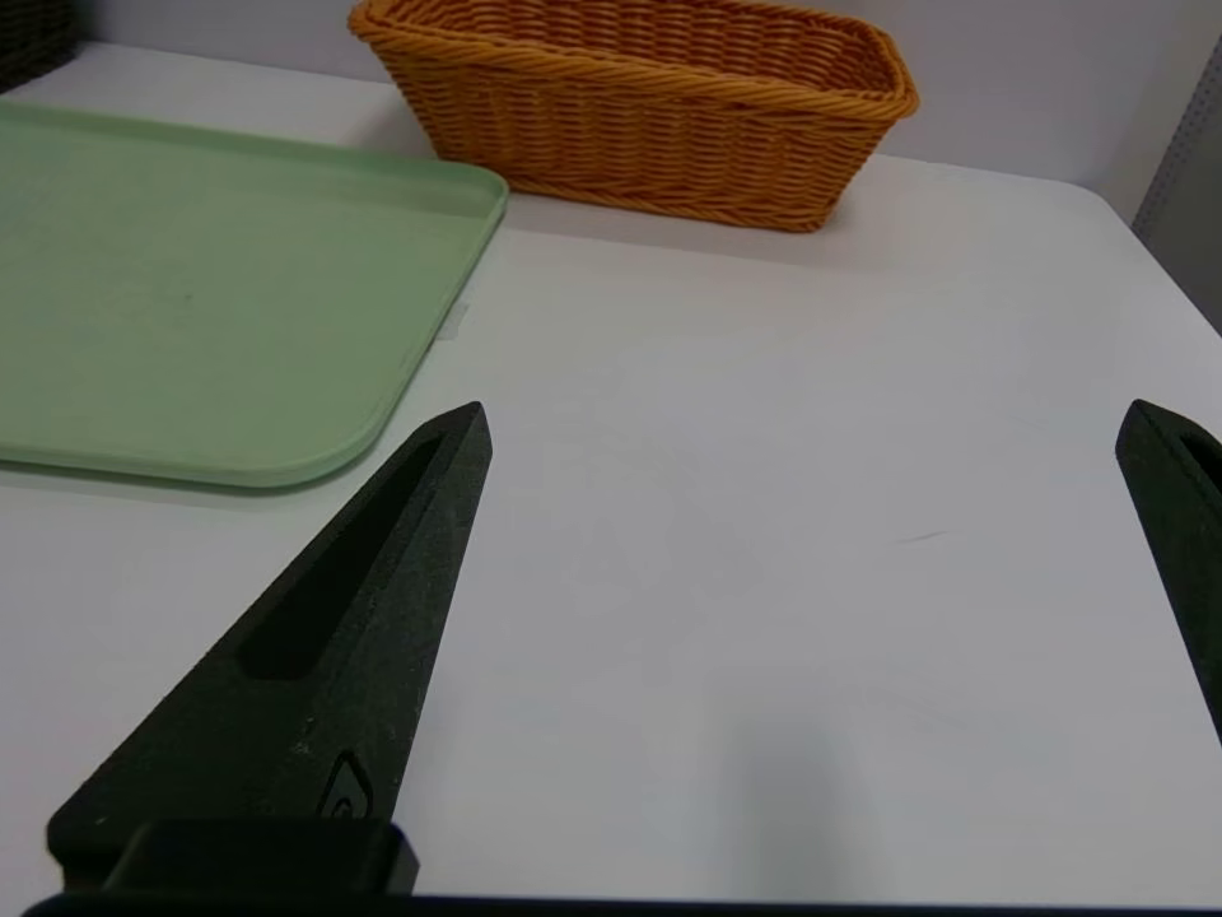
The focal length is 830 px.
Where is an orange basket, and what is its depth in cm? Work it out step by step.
Location: (703, 110)
Endpoints: (379, 58), (884, 134)
Apparent size = √((884 - 379)² + (134 - 58)²) = 511 px
Real size ≈ 25.3 cm
Distance from the camera = focal length × real size / apparent size = 830 × 25.3 / 511 = 41.1 cm
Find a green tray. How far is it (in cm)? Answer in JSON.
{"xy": [182, 282], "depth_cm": 34.7}
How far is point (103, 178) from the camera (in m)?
0.402
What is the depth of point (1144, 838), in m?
0.219
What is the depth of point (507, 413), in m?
0.316
